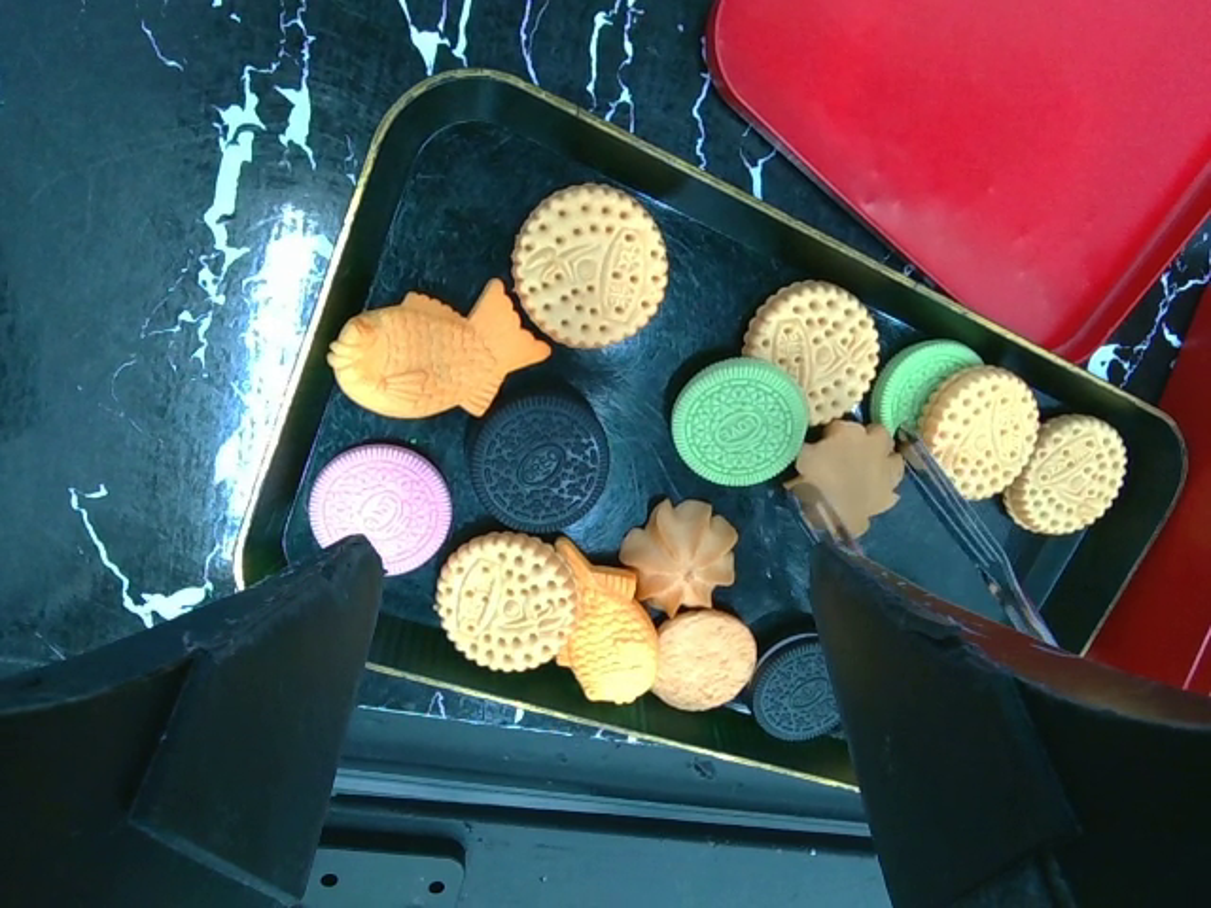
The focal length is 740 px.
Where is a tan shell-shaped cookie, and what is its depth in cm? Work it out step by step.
Location: (854, 473)
Edges: (829, 501), (885, 428)
Size in the image = sqrt((885 - 829)^2 + (501 - 428)^2) = 92 px
Real size: about 3.2 cm
Depth = focal length * real size / size in the image = 740 * 3.2 / 92 = 25.7 cm
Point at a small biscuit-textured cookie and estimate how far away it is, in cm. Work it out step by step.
Location: (591, 265)
Edges: (552, 193), (624, 337)
Size in the image = sqrt((624 - 552)^2 + (337 - 193)^2) = 161 px
Real size: about 4.7 cm
Depth = focal length * real size / size in the image = 740 * 4.7 / 161 = 21.6 cm
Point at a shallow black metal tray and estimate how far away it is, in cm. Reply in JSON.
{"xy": [445, 227], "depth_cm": 22.2}
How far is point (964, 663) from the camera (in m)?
0.089
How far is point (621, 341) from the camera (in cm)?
24.2
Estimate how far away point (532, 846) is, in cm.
29.9
